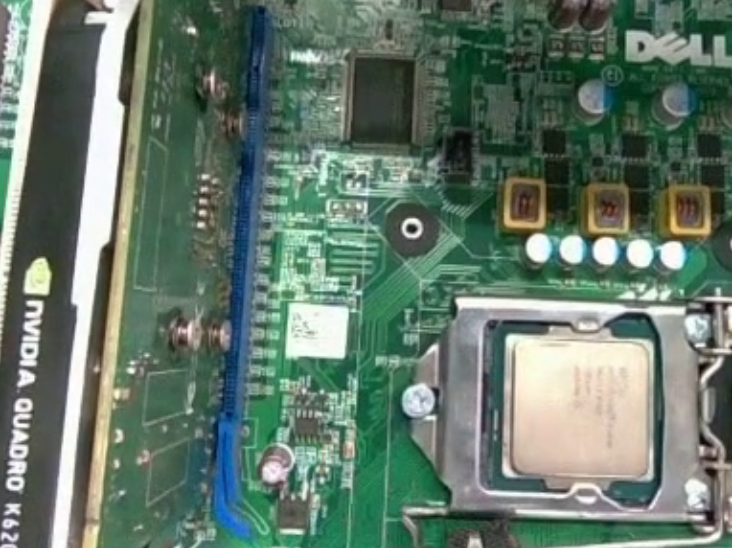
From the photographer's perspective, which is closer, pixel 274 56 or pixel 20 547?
pixel 20 547

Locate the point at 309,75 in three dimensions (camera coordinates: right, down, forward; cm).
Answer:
(-1.3, -4.6, 17.4)

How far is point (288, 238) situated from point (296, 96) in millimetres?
33

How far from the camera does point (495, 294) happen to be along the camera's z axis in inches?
6.59

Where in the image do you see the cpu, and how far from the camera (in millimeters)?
(581,407), 160 millimeters

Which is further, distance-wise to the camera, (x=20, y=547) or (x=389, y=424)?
(x=389, y=424)

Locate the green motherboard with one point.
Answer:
(382, 250)

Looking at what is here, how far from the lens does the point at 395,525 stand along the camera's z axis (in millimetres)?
165

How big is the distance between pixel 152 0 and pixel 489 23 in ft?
0.31

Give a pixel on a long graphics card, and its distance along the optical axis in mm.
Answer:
[56,345], 99 mm

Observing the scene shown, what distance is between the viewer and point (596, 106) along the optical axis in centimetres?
16.4

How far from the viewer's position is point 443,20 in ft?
0.57

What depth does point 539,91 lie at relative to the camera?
6.80 inches

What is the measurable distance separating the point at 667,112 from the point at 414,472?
97 mm

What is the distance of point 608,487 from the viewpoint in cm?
16.0

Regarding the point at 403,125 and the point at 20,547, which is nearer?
the point at 20,547

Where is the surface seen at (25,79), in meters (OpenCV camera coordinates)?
(-0.073, -0.042, 0.164)

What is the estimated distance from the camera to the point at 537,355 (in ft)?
0.53

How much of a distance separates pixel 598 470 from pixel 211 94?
0.356ft

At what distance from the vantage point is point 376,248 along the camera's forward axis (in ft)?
0.56
